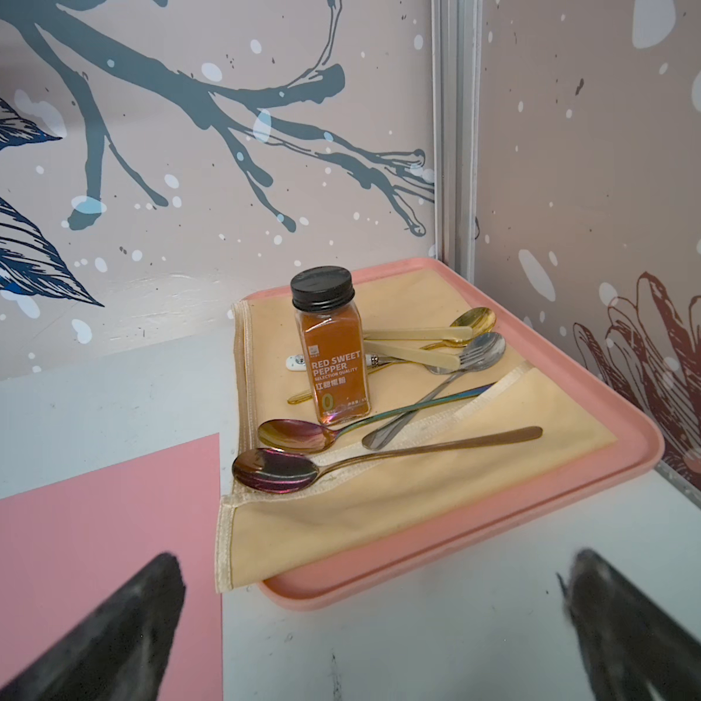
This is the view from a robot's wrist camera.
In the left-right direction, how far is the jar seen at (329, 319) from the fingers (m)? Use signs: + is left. +0.030
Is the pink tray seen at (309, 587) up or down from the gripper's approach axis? down
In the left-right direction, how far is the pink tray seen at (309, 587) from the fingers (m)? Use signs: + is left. +0.033
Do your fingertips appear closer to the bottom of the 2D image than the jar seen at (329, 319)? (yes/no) yes
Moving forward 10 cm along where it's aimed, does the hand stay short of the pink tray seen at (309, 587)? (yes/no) no
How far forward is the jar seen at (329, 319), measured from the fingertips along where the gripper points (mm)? 177
